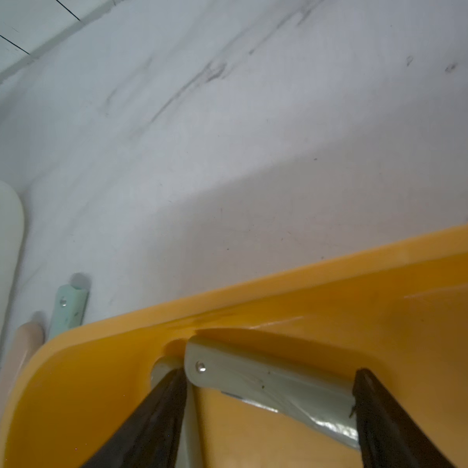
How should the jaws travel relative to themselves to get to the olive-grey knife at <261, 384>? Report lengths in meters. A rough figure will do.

Left: 0.00m, down: 0.01m, forward: 0.01m

